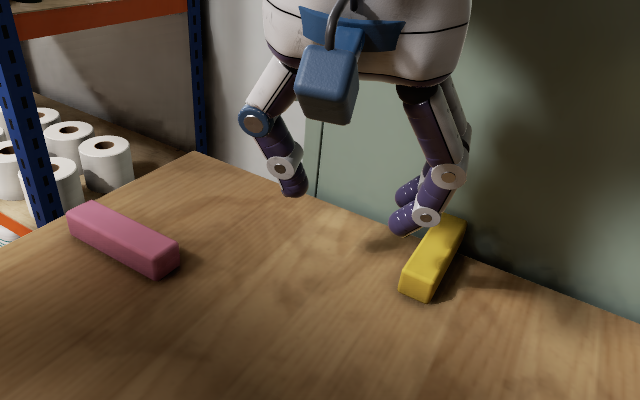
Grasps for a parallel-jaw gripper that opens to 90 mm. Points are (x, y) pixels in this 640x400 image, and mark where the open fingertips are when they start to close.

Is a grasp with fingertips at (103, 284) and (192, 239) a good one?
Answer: Yes

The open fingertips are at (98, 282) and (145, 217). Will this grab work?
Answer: Yes

